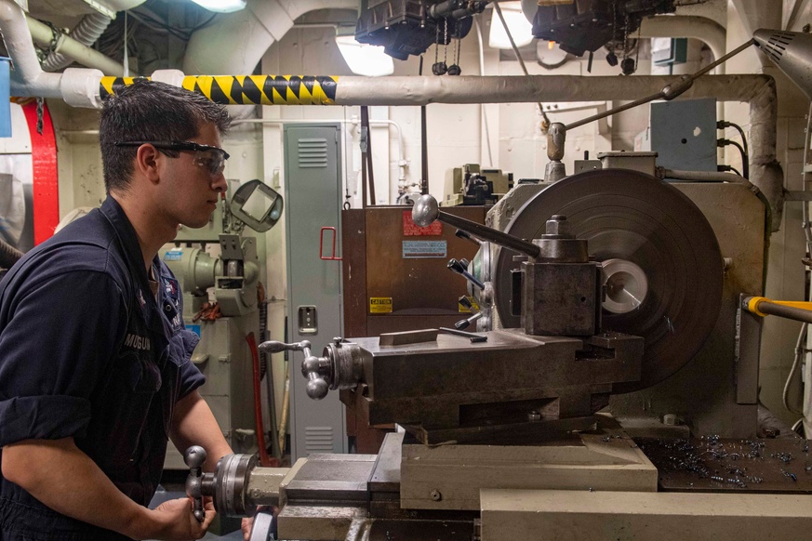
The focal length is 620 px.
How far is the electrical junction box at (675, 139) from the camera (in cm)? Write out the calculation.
Edges: (634, 138), (717, 138)
Physical span ≈ 22.1 cm
Apparent span = 717 - 634 = 83 px
Distance = focal length * physical span / apparent span = 620 * 22.1 / 83 = 165.1 cm
